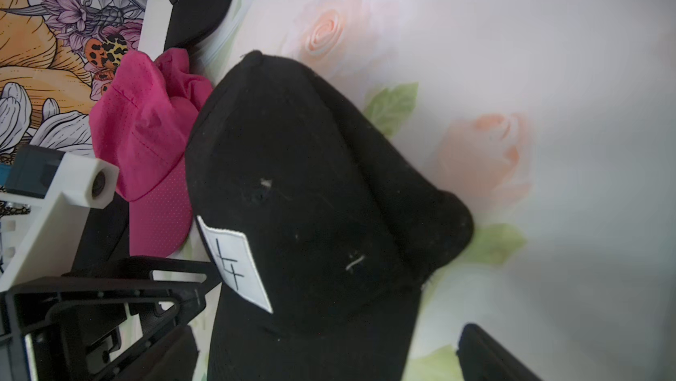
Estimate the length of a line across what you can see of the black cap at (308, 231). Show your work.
Real size ~ 14.5 cm
Edge pixels: (200, 231), (471, 231)
Size in the image = 471 - 200 = 271 px
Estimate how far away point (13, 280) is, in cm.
14.7
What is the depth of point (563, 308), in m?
0.103
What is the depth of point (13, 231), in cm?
15.7
